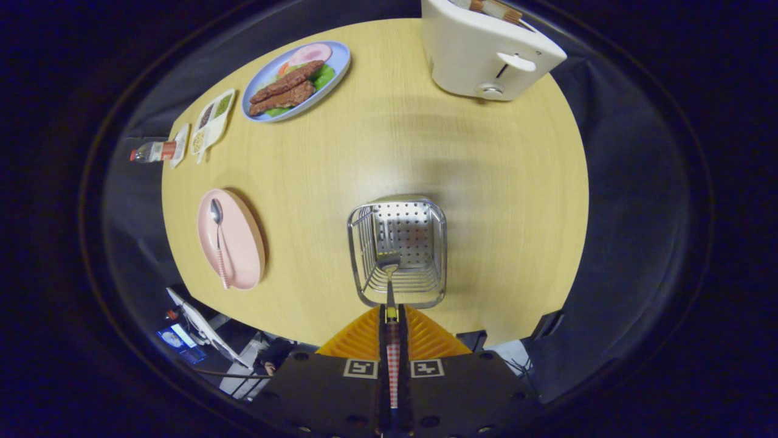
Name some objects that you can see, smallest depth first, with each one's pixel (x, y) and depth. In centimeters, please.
- brown grilled meat: [297, 95], 18.2 cm
- metal wire basket: [414, 227], 23.5 cm
- pink plate: [241, 243], 27.4 cm

